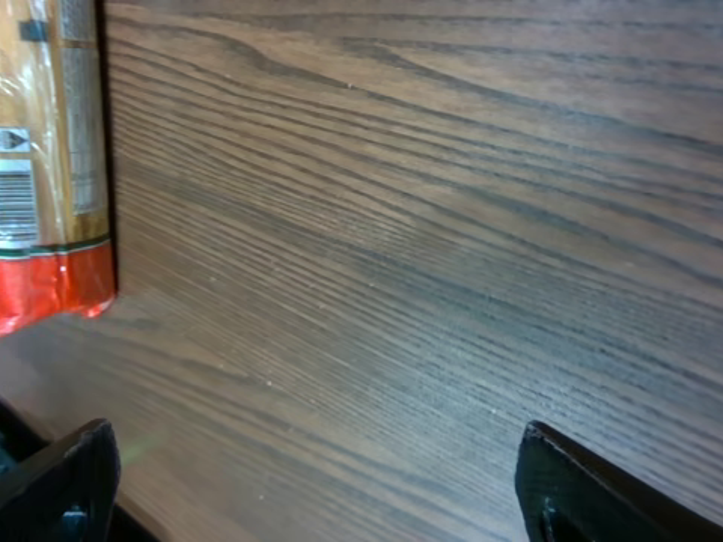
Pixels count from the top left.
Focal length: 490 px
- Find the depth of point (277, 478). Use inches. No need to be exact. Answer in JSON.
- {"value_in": 10}
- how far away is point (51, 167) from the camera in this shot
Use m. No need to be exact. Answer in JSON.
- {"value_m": 0.22}
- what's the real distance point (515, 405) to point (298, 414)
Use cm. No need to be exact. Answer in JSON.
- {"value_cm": 11}
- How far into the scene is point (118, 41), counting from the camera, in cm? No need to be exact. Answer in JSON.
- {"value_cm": 22}
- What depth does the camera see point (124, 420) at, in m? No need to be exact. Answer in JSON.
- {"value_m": 0.33}
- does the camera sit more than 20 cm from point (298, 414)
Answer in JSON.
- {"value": true}
